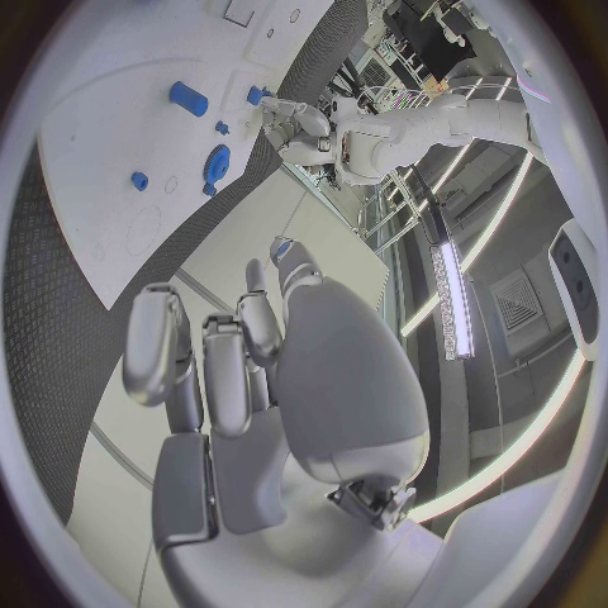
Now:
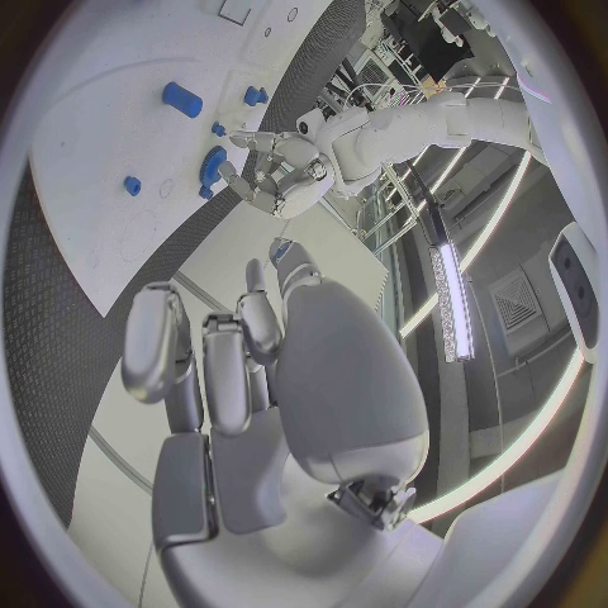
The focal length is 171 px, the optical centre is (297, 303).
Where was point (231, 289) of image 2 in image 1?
[232, 286]
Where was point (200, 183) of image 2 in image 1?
[204, 180]
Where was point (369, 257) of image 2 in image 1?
[370, 256]
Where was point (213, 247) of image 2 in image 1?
[215, 245]
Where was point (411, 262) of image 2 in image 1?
[412, 262]
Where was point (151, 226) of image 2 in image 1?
[156, 221]
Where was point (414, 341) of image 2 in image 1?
[415, 341]
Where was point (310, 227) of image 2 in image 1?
[312, 225]
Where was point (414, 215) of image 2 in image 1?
[416, 215]
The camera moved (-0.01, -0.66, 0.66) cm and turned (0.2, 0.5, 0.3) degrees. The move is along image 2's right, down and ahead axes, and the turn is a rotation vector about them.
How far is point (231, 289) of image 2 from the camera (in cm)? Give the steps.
Match in image 1: (232, 286)
Lens distortion: small
With the camera's turn undone = (232, 286) rotated by (-0.2, -0.5, -0.3) degrees = (230, 287)
Shift in y = 287 − 289 = -2 px, too small to triangulate
Depth ≈ 96.6 cm
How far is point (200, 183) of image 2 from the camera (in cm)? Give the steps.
Match in image 1: (204, 180)
Lens distortion: too large to triangulate
Depth ≈ 24.9 cm
